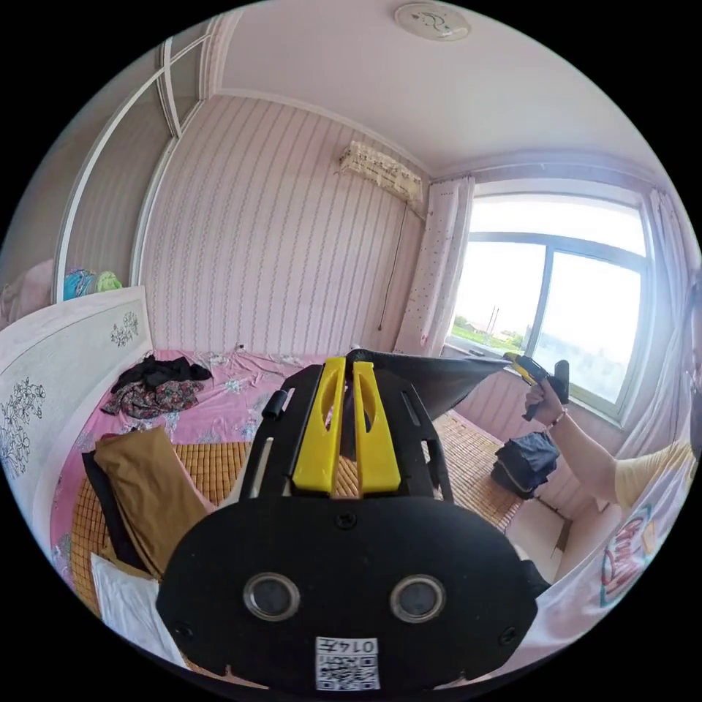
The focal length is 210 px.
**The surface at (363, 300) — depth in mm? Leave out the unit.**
2148

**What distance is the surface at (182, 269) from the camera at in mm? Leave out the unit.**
1188

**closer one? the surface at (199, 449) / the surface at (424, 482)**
surface at (424, 482)

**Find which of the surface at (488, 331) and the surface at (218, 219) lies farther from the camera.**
surface at (488, 331)

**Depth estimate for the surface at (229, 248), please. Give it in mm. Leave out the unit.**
1328

